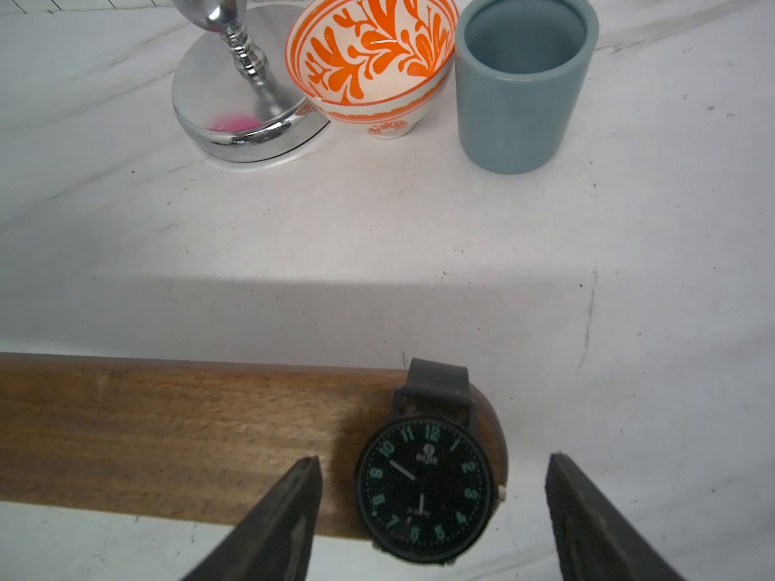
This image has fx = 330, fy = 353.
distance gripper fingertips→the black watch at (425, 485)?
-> 0.3 centimetres
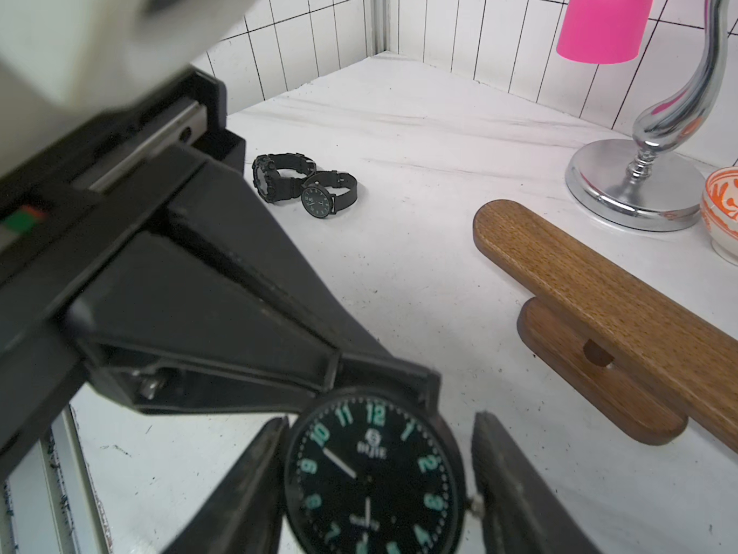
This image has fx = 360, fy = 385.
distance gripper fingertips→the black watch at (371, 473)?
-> 2.4 centimetres
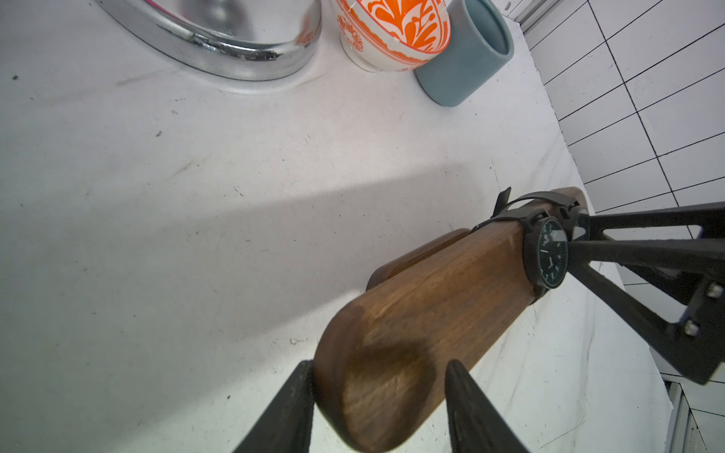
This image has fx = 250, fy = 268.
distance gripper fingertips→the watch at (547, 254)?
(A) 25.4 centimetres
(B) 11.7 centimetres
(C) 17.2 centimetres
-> B
